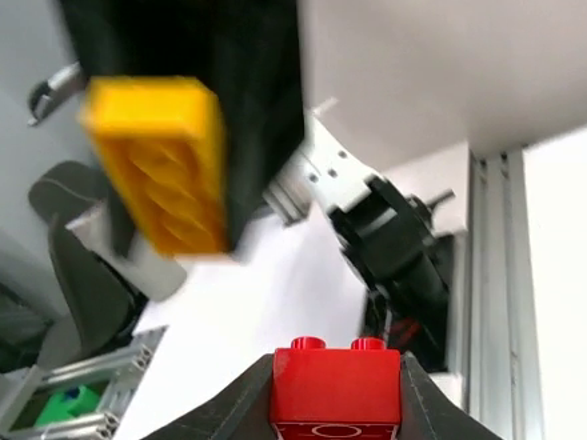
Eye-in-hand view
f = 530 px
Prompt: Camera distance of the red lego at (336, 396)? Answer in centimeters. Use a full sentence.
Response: The distance from the camera to the red lego at (336, 396) is 12.7 cm.

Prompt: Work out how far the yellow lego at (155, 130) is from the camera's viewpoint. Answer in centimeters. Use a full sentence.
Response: The yellow lego at (155, 130) appears at a camera distance of 14.0 cm.

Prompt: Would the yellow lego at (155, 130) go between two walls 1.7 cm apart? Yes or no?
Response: No

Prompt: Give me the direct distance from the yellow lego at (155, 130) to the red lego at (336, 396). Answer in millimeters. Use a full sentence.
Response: The real-world distance between the yellow lego at (155, 130) and the red lego at (336, 396) is approximately 86 mm.

